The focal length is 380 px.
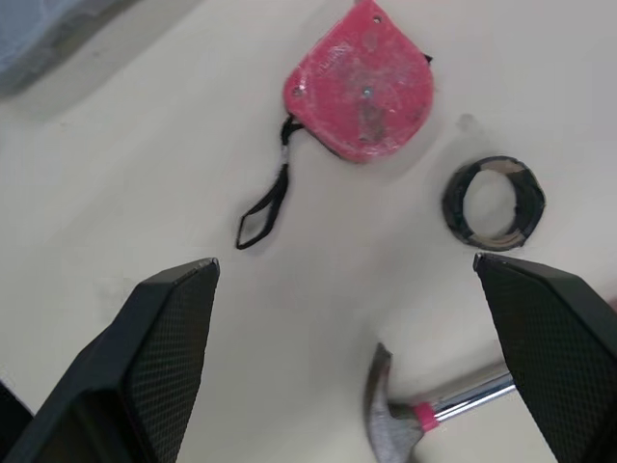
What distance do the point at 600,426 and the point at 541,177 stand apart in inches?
5.75

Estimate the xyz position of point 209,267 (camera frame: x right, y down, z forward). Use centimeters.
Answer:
(-2.6, 0.9, 9.7)

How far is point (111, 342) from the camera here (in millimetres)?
61

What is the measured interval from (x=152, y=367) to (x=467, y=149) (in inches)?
6.50

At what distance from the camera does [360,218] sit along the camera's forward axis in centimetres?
17.9

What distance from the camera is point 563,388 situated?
0.224ft

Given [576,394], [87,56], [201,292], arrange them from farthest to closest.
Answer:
[87,56] > [201,292] > [576,394]

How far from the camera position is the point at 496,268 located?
9.3cm

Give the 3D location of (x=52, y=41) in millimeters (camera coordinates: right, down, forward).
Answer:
(-108, -79, 155)

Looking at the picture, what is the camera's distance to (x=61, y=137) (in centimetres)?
16.8

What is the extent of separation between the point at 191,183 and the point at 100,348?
0.123 metres

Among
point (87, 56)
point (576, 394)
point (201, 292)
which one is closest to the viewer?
point (576, 394)

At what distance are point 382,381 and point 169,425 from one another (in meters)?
0.122

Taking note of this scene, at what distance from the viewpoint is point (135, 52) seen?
167 millimetres

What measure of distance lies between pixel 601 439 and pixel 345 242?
0.124m

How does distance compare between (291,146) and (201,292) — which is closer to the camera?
(201,292)

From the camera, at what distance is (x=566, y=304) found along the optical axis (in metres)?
0.068

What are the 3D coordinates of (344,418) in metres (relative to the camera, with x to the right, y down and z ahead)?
(0.016, 0.088, 0.179)

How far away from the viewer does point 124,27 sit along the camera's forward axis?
16.6cm

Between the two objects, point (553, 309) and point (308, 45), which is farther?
point (308, 45)

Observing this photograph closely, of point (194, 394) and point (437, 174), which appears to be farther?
point (437, 174)

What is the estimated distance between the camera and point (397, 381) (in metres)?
0.179

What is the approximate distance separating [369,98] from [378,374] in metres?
0.124
